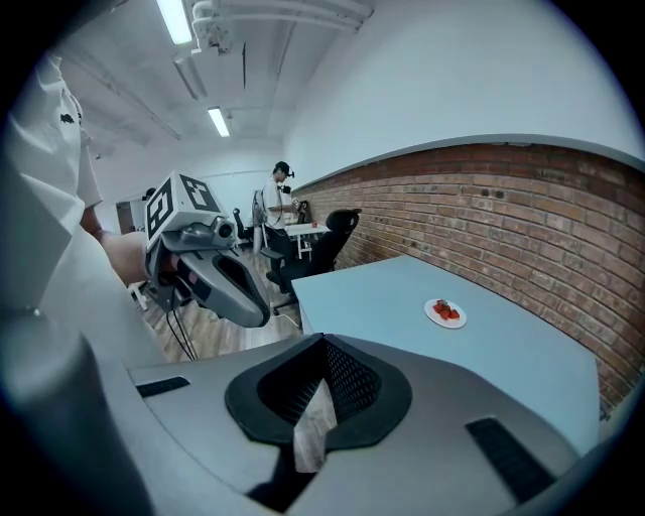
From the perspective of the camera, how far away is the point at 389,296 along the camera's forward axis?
53.7cm

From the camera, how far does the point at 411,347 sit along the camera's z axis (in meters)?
0.32

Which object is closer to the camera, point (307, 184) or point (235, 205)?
point (307, 184)

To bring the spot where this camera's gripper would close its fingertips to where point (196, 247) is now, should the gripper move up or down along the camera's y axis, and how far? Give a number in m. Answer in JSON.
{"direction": "up", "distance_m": 0.064}

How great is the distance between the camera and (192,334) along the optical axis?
1.13 m

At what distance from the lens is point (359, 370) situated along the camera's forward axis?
69mm

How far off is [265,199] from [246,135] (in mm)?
3119

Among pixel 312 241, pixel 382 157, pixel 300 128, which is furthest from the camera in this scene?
pixel 300 128

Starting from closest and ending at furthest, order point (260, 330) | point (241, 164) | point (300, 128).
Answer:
point (260, 330) → point (300, 128) → point (241, 164)

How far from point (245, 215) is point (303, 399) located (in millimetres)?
4364

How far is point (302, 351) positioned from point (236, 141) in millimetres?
4808

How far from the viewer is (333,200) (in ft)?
5.97

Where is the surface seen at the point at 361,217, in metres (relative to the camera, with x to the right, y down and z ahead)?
(0.344, -0.379, 1.345)

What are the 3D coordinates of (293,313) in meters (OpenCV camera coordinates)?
(-0.308, 0.571, 1.497)

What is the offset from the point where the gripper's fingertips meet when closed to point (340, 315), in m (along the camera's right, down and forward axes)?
(0.059, 0.130, 0.357)

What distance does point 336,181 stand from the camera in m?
1.64

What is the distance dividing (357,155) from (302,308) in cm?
114.5

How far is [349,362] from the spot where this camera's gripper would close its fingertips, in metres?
0.04

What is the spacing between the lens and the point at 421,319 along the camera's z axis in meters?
0.41

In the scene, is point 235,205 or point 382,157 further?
point 235,205

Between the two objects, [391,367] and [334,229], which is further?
[334,229]

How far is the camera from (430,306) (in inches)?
17.39

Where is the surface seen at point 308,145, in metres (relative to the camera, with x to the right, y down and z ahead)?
(-0.212, -1.615, 1.876)

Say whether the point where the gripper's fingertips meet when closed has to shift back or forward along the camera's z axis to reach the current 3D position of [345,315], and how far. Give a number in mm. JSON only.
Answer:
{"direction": "forward", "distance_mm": 356}

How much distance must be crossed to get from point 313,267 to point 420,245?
709 millimetres

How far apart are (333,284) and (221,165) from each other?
4369 millimetres

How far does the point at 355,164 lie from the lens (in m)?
1.11
